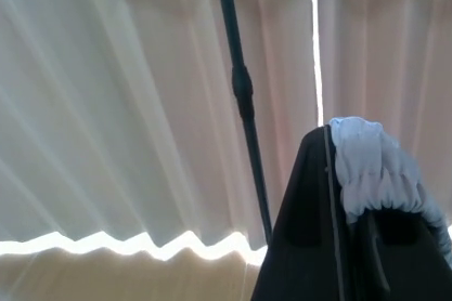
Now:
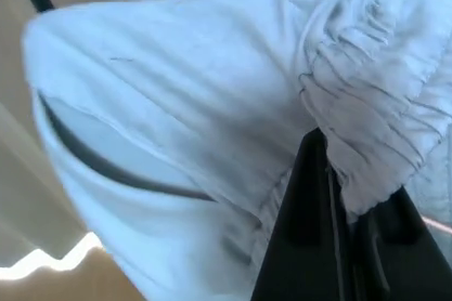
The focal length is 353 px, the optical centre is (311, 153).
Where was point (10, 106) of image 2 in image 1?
[169, 108]
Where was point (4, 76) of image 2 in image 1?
[174, 83]
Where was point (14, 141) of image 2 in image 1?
[162, 136]
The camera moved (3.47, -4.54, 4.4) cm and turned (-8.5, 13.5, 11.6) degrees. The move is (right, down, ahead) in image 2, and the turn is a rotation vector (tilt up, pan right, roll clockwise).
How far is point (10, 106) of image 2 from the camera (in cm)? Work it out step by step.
Match in image 1: (169, 108)
Lens distortion: too large to triangulate
Depth by eye: about 70.0 cm
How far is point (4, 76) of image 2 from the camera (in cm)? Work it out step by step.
Match in image 1: (174, 83)
Lens distortion: too large to triangulate
Depth by eye: about 65.3 cm
